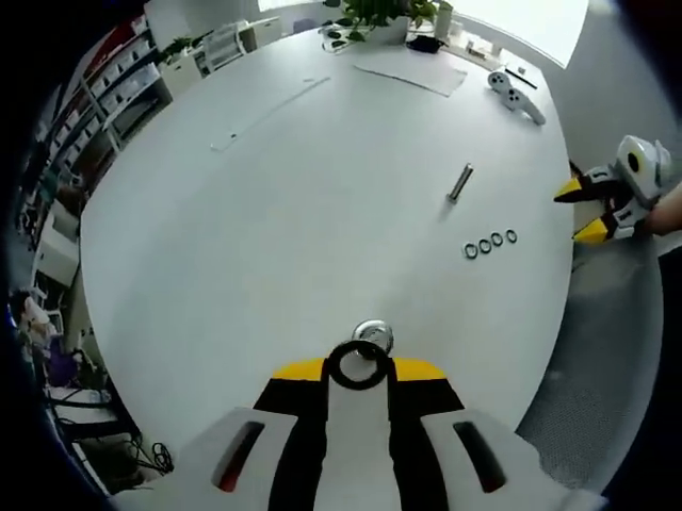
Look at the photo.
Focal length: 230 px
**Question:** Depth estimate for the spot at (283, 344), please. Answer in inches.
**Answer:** 8.1 in

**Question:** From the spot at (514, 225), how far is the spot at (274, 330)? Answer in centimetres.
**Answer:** 32.2 cm

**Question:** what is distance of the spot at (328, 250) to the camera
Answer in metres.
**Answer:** 0.239 m

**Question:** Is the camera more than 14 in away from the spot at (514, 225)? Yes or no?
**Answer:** No

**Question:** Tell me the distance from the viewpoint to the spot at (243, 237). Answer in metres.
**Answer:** 0.246 m

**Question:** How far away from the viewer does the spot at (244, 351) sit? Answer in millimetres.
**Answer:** 201 mm

